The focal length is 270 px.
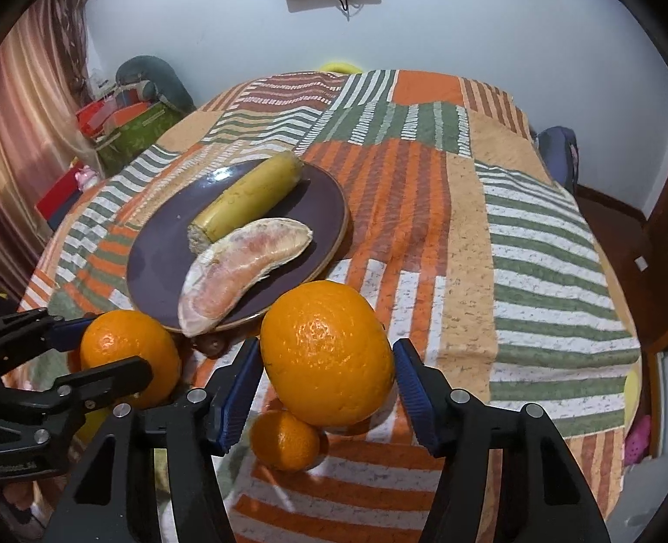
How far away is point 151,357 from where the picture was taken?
0.110 meters

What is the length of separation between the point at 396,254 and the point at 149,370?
0.527ft

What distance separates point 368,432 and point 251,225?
0.149 m

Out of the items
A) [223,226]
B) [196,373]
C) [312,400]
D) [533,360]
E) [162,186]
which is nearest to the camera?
[312,400]

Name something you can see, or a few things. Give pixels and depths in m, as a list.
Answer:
- small mandarin [286, 440]: 0.096 m

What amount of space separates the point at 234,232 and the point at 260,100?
37.7 centimetres

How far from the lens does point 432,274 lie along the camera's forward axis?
167mm

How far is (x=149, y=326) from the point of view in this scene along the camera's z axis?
11.9 centimetres

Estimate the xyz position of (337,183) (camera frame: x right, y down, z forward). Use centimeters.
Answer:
(0.3, -7.1, 21.0)

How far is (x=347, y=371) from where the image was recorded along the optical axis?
0.090 m

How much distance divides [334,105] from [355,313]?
40.8cm

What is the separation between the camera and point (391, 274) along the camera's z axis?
0.171 meters

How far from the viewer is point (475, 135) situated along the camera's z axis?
27.7 cm

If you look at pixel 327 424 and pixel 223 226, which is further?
pixel 223 226

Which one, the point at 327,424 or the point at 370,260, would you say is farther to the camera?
the point at 370,260

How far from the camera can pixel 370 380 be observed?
9.1 centimetres

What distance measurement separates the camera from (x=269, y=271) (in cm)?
16.6

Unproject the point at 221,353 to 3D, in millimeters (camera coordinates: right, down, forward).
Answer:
(-68, 50, 148)
